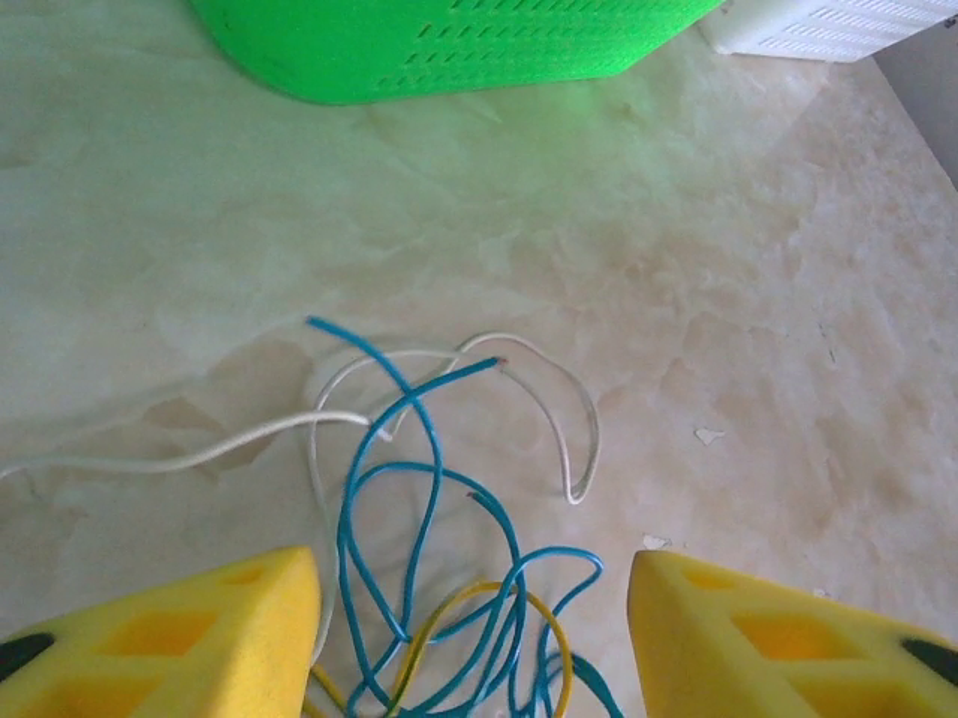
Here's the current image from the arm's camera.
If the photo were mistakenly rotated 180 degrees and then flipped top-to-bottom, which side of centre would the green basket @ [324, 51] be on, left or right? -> right
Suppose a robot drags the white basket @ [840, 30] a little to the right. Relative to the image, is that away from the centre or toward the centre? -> away from the centre
